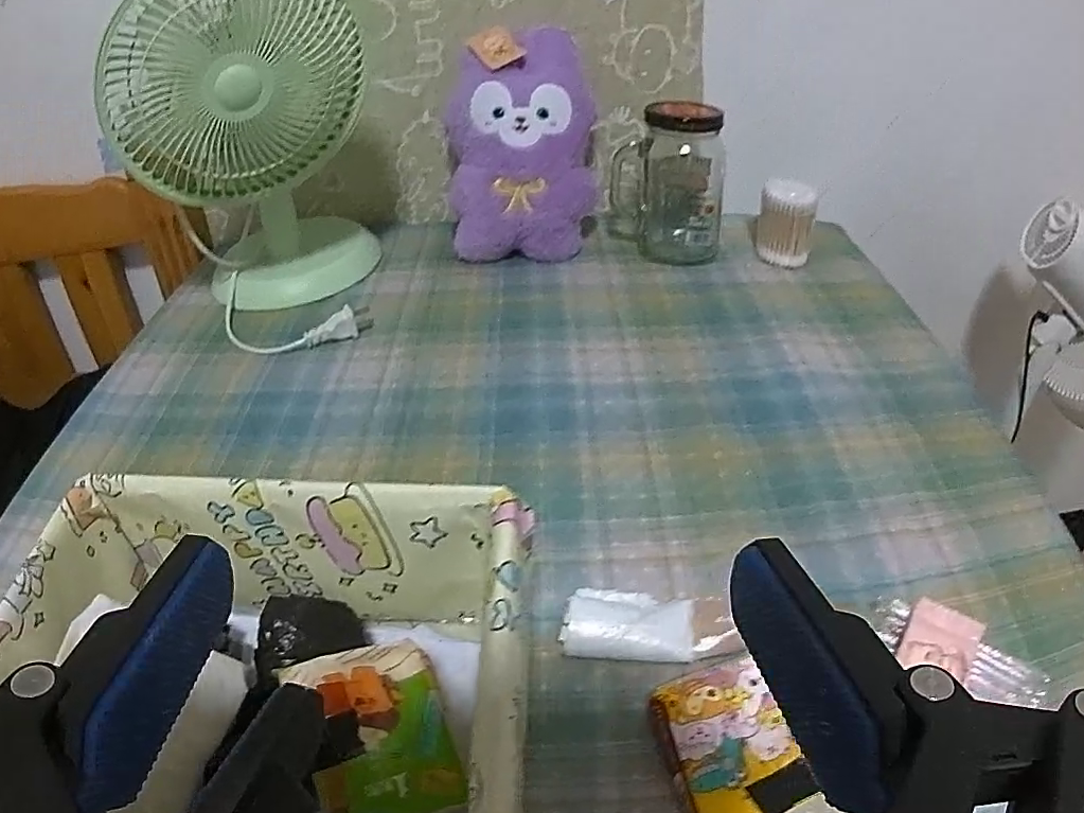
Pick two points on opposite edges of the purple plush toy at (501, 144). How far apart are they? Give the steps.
Physical size ≈ 12.6 cm
Edge pixels: (452, 146), (589, 143)
Apparent size = √((589 − 452)² + (146 − 143)²) = 137 px
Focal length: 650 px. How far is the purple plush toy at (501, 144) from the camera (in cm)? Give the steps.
Distance from the camera = focal length × physical size ÷ apparent size = 650 × 12.6 ÷ 137 = 59.8 cm
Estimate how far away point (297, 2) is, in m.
0.413
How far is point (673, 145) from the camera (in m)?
0.525
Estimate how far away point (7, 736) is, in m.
0.053
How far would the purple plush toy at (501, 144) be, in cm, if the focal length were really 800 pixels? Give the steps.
Distance from the camera = focal length × physical size ÷ apparent size = 800 × 12.6 ÷ 137 = 73.6 cm
